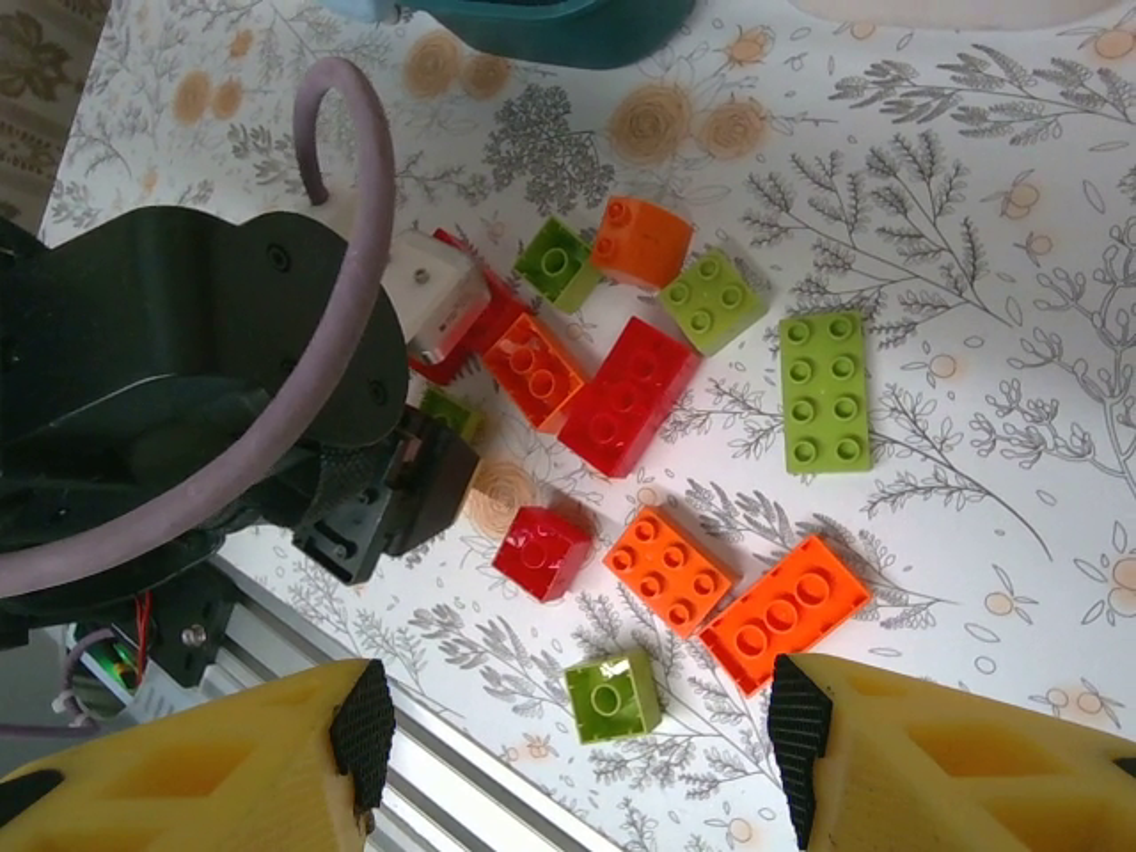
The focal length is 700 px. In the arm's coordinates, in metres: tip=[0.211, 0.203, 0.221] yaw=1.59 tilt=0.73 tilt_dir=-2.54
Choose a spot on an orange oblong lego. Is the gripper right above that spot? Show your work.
Orange oblong lego: pixel (785, 613)
Going straight down, the gripper lands at: (802, 584)
Error right in the image ≈ -0.007 m
Error up in the image ≈ -0.011 m
Image right, in the arm's axes = (cos(yaw), sin(yaw)) = (cos(1.59), sin(1.59)) = (-0.019, 1.000)
Image up, in the arm's axes = (-sin(yaw), cos(yaw)) = (-1.000, -0.019)
Move = error right * image right + error up * image up = -0.007 * (-0.019, 1.000) + (-0.011) * (-1.000, -0.019) = (0.011, -0.007) m
Target = tip + move = (0.211, 0.203) + (0.011, -0.007) = (0.222, 0.196) m
Distance to move = sqrt(0.011^2 + (-0.007)^2) = 0.013 m
Lined up (within 0.02 m)? 0.013 < 0.02, so yes
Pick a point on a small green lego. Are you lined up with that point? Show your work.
Small green lego: pixel (613, 693)
Going straight down, the gripper lands at: (802, 584)
Error right in the image ≈ -0.078 m
Error up in the image ≈ -0.045 m
Image right, in the arm's axes = (cos(yaw), sin(yaw)) = (cos(1.59), sin(1.59)) = (-0.019, 1.000)
Image up, in the arm's axes = (-sin(yaw), cos(yaw)) = (-1.000, -0.019)
Move = error right * image right + error up * image up = -0.078 * (-0.019, 1.000) + (-0.045) * (-1.000, -0.019) = (0.046, -0.077) m
Target = tip + move = (0.211, 0.203) + (0.046, -0.077) = (0.257, 0.126) m
Distance to move = sqrt(0.046^2 + (-0.077)^2) = 0.090 m
Lined up (within 0.02 m)? 0.090 >= 0.02, so no
